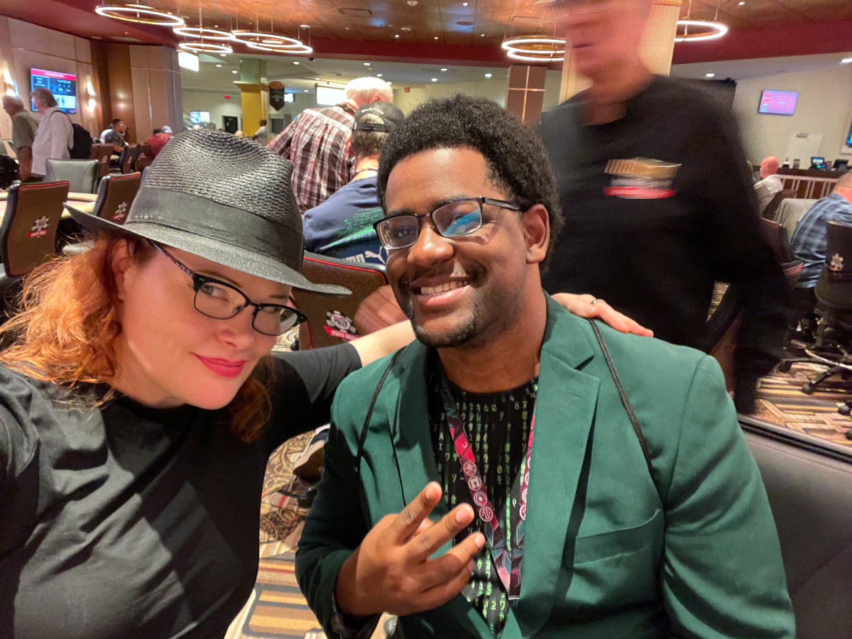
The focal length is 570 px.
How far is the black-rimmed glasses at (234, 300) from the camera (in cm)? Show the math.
Opposite edges: (149, 243), (306, 317)
True size ≈ 17.6 cm
Size in pixels = √((306 − 149)² + (317 − 243)²) = 174 px
Depth = focal length × true size / size in pixels = 570 × 17.6 / 174 = 57.7 cm
